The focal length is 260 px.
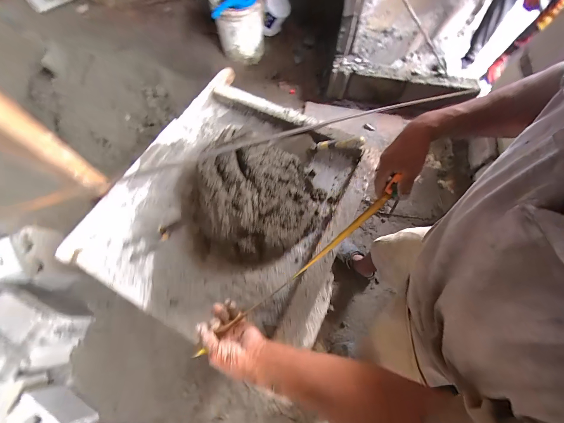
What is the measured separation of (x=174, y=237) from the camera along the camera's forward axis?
0.73 meters

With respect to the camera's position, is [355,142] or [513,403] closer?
[513,403]

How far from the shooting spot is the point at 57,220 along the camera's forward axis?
1.57 metres

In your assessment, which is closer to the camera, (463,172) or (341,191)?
(341,191)

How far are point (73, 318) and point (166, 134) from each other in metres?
0.87

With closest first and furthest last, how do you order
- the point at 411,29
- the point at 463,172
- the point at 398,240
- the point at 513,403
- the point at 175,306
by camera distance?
1. the point at 513,403
2. the point at 175,306
3. the point at 398,240
4. the point at 463,172
5. the point at 411,29

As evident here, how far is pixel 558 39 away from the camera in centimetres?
112.8

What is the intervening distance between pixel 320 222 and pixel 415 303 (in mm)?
380

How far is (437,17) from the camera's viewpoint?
1657 millimetres

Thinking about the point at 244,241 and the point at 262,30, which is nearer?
the point at 244,241

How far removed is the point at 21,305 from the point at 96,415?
0.55 metres

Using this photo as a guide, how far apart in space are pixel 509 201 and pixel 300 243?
500 mm

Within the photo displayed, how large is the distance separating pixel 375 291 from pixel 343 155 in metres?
0.75

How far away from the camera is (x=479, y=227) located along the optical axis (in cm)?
27.4

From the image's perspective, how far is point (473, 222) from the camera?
282 millimetres

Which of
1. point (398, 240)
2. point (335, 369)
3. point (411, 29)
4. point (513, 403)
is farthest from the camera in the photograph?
point (411, 29)

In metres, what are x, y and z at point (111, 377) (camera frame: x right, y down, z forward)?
(-0.780, 0.757, 1.183)

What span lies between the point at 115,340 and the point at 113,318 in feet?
0.34

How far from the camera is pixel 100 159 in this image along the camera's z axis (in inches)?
60.49

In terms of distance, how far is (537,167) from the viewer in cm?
22.1

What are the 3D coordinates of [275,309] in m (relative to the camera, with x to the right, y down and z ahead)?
(-0.016, 0.239, 0.629)

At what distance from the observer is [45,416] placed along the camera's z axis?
93.2 centimetres

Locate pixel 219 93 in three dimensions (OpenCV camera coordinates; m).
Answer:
(-0.210, -0.396, 0.871)
